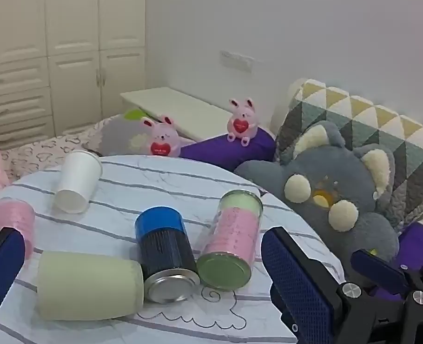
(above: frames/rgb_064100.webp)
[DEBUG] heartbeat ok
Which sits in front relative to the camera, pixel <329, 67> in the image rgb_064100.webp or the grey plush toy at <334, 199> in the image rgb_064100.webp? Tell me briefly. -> The grey plush toy at <334, 199> in the image rgb_064100.webp is closer to the camera.
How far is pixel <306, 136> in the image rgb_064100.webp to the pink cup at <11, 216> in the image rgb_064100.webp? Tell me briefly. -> roughly 0.902 metres
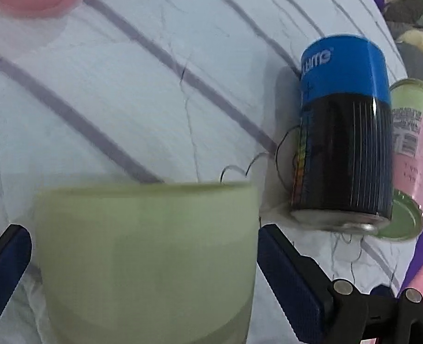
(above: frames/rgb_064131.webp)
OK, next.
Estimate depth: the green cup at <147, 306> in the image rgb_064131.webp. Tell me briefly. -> 0.073 metres.
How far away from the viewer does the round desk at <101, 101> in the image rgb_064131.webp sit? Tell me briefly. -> Around 0.126 metres.
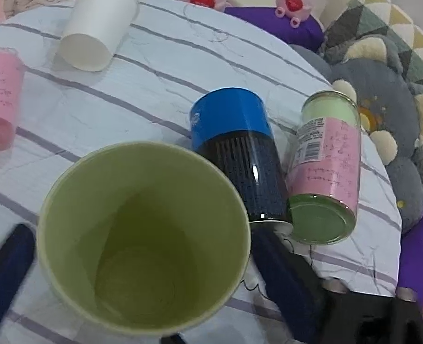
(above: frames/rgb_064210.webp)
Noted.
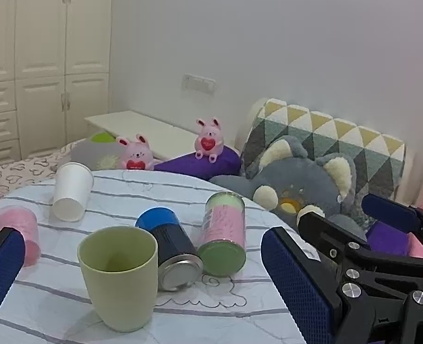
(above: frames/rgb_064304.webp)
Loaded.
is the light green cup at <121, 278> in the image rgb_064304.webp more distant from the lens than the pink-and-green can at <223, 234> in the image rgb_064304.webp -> no
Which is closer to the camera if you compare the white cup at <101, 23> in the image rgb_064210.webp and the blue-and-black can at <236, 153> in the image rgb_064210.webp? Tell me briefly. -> I'd say the blue-and-black can.
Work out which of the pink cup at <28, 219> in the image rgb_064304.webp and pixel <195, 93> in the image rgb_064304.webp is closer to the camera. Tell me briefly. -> That would be the pink cup at <28, 219> in the image rgb_064304.webp.
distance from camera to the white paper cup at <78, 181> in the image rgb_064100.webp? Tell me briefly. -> The white paper cup at <78, 181> in the image rgb_064100.webp sits about 0.395 metres away.
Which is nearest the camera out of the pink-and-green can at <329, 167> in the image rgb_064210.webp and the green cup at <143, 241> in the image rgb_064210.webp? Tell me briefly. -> I'd say the green cup.
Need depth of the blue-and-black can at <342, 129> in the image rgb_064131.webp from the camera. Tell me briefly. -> That's 0.140 metres.
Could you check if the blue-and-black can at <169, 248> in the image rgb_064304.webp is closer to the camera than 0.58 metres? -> yes
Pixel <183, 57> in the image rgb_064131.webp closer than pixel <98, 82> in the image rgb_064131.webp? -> no
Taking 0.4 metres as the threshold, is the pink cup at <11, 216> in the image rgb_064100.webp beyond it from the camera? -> no
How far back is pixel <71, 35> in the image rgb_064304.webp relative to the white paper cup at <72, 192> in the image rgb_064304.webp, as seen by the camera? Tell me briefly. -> Around 1.311 metres deeper.
